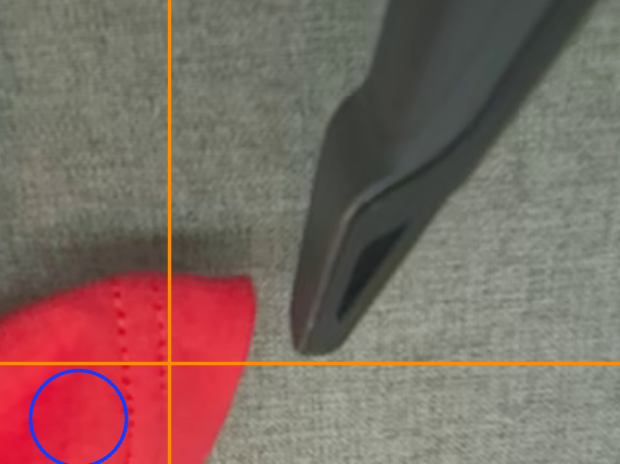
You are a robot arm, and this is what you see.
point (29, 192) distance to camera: 111 millimetres
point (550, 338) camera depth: 131 millimetres
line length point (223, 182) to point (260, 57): 18 millimetres
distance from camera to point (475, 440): 135 millimetres
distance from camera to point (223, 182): 115 millimetres
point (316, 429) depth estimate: 129 millimetres
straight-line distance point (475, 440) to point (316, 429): 27 millimetres
